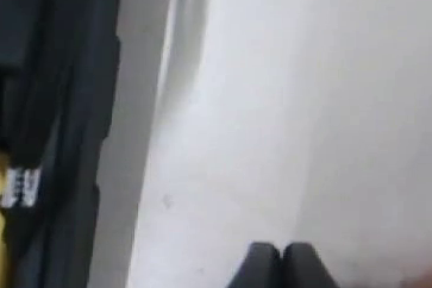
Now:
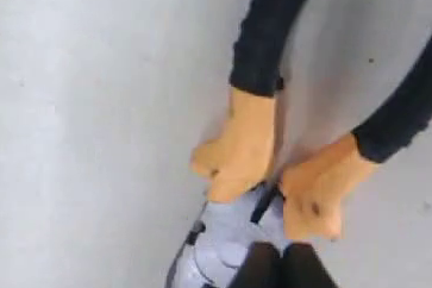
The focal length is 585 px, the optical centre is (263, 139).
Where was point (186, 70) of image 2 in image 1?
[358, 259]
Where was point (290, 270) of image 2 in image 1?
on the gripper
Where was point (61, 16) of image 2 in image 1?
[243, 205]
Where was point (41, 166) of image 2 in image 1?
out of view
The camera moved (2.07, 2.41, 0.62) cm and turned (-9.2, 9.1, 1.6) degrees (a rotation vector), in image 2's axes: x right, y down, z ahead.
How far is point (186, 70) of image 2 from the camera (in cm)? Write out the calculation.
In image 1: (358, 259)
Lens distortion: small
Without the rotation = (358, 259) rotated by (9.2, -9.1, -1.6) degrees = (265, 161)
Shift in y = 161 - 70 = 91 px
Pixels from centre = 161 - 139 = 22 px
Depth = (focal length * move down - pixels from centre * move ahead) / shift = (585 * 2.41 - 22 * 0.62) / 91 = (1409.85 - 13.64) / 91 = 1396.21 / 91 = 15.3 cm
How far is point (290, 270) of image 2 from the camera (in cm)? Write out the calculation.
In image 1: it moves with the camera, so can't triangulate
Estimated depth ≈ 10.1 cm
